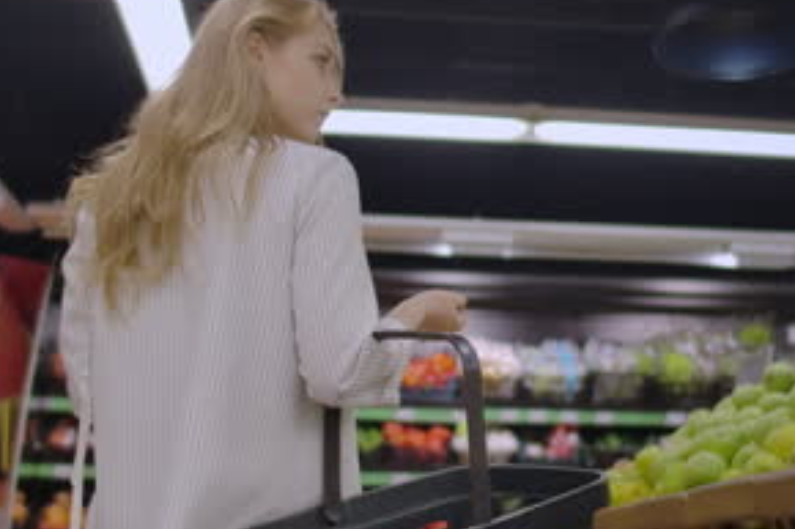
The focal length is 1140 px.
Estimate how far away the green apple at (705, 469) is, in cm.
233.6
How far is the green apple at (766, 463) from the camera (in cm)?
207.0
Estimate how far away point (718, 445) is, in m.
2.38
